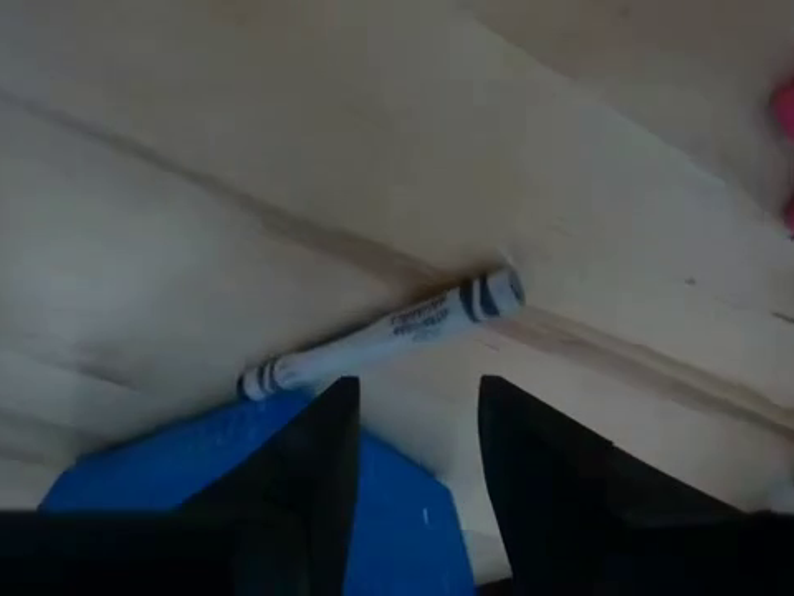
fingers-to-lone blue crayon seen at (384, 336) vertical offset, tool frame: 5 millimeters up
the lone blue crayon seen at (384, 336) depth (from camera): 122 millimeters
